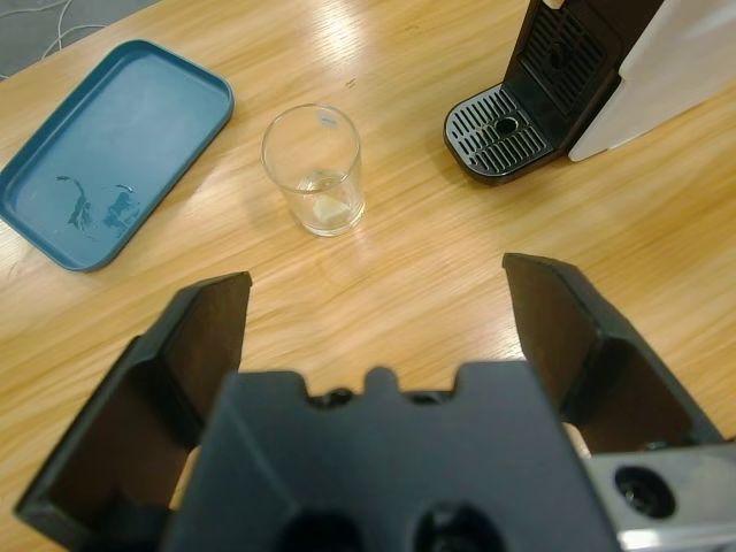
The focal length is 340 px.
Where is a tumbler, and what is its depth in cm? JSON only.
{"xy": [313, 169], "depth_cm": 33.3}
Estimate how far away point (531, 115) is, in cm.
30.1
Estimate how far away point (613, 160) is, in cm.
32.0
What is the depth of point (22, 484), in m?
0.28
